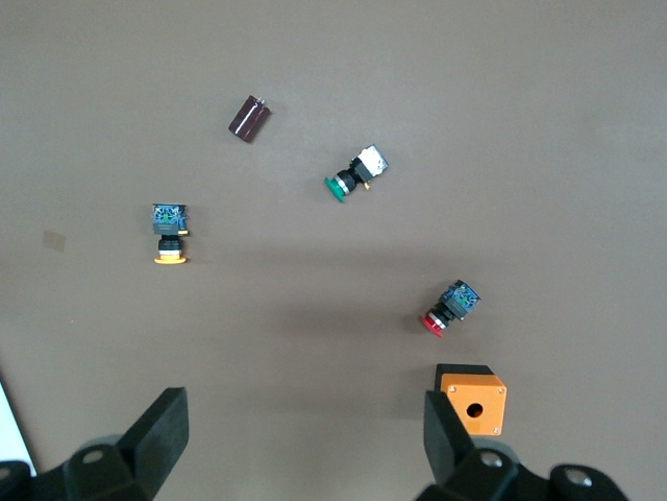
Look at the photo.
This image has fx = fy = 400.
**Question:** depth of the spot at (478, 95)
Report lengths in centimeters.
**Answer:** 51.5 centimeters

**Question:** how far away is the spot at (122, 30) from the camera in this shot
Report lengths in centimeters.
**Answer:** 50.2 centimeters

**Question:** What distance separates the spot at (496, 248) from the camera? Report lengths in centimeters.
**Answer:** 55.0 centimeters

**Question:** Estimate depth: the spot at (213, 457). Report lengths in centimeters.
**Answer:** 60.7 centimeters

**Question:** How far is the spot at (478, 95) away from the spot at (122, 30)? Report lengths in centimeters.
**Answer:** 45.9 centimeters

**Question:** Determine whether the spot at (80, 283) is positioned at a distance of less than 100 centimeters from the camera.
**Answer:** Yes

